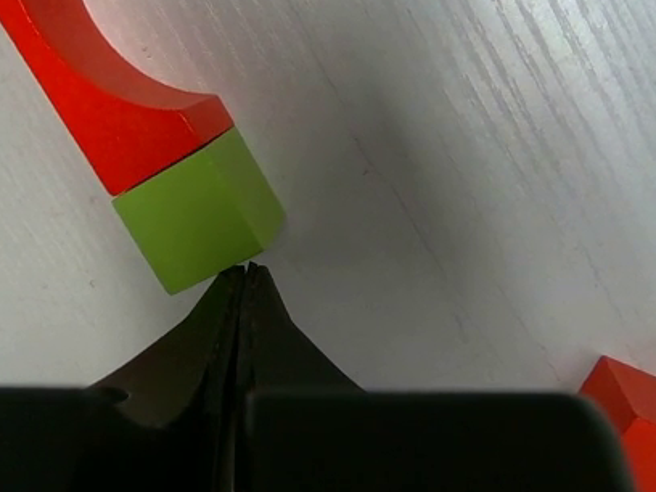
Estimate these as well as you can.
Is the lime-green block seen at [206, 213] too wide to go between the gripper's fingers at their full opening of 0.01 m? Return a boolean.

true

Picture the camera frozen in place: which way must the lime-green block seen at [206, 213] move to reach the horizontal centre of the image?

right

